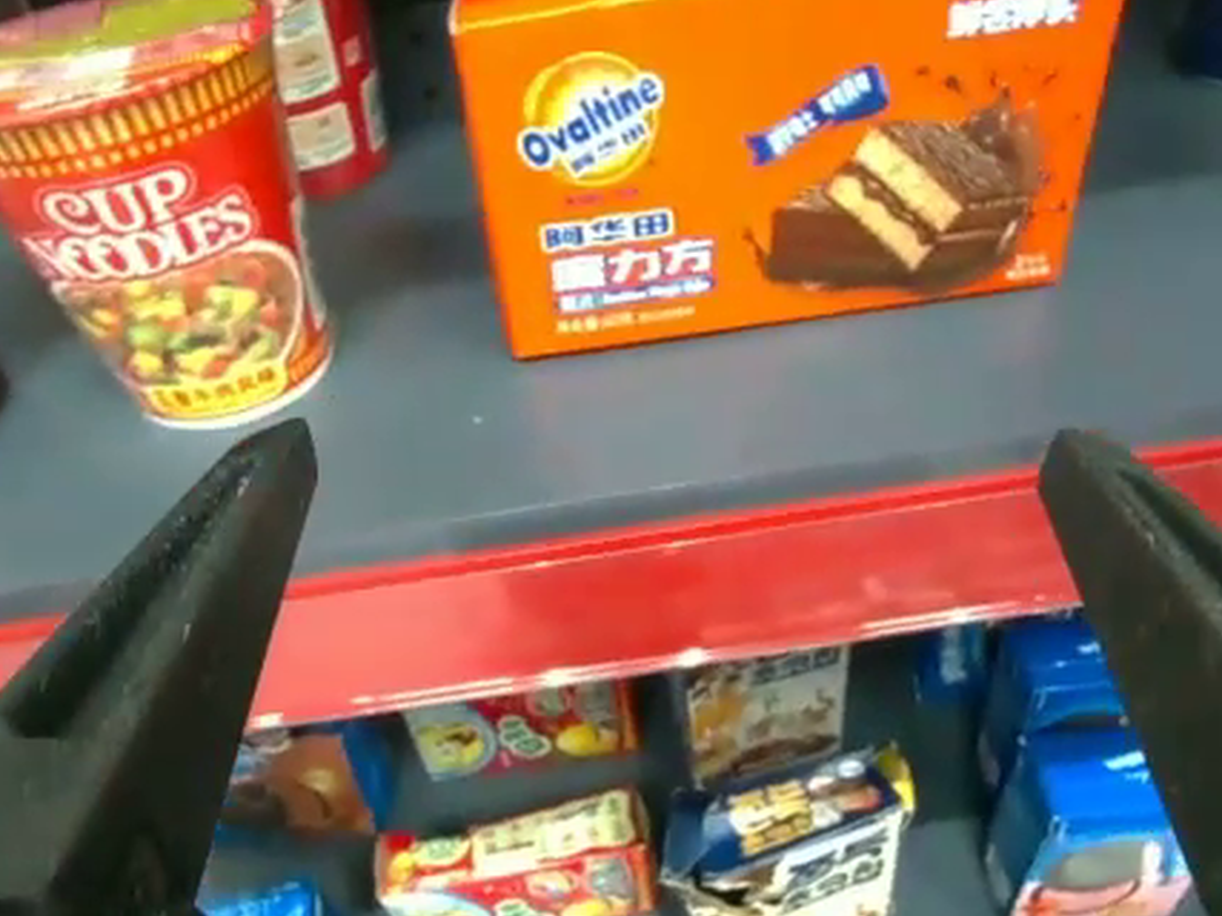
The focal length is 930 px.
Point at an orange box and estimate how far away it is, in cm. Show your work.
Position in the image: (791, 156)
Edge pixels: (476, 171), (1083, 171)
Apparent size = 1083 - 476 = 607 px
True size: about 19.8 cm
Distance from the camera = focal length * true size / apparent size = 930 * 19.8 / 607 = 30.3 cm
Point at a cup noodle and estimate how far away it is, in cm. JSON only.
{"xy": [133, 227], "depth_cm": 26.6}
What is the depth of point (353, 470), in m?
0.29
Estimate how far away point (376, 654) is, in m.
0.28
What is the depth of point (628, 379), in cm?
31.1
